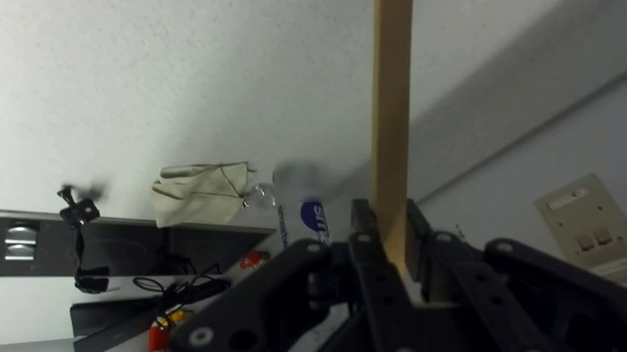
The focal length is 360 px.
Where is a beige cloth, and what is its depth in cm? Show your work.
Location: (197, 189)
Edge pixels: (152, 197), (244, 192)
Size in the image = √((244 − 152)² + (197 − 192)²) = 92 px
Real size ≈ 15.1 cm
Depth = focal length × real size / size in the image = 360 × 15.1 / 92 = 59.1 cm
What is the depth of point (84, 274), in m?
0.840
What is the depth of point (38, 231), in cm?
61.8
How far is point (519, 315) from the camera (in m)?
0.082
